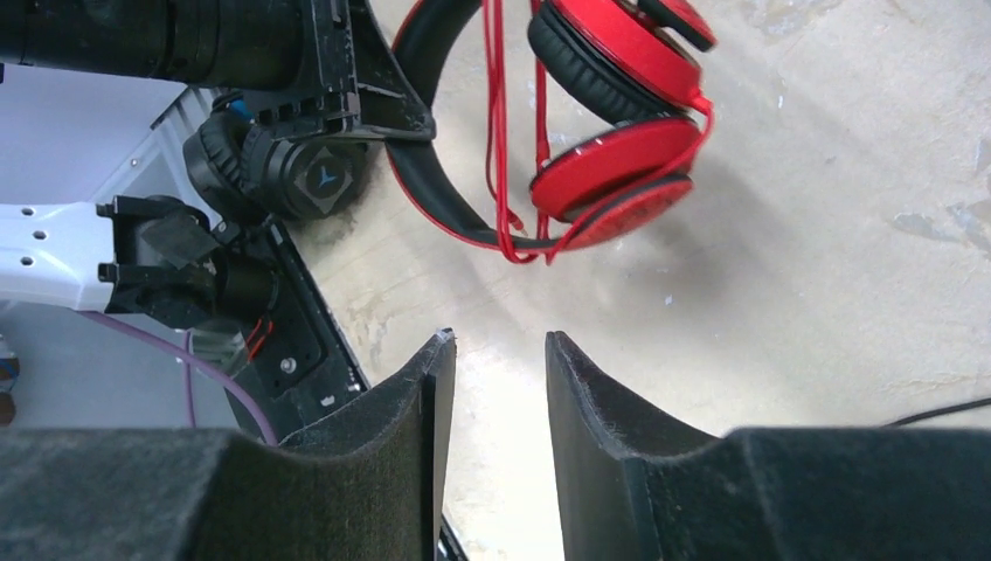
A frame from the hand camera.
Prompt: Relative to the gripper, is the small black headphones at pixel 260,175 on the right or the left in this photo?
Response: Left

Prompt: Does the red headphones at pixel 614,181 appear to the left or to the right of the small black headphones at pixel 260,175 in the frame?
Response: Right

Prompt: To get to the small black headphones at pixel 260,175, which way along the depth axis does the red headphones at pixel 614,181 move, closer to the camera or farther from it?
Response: Farther

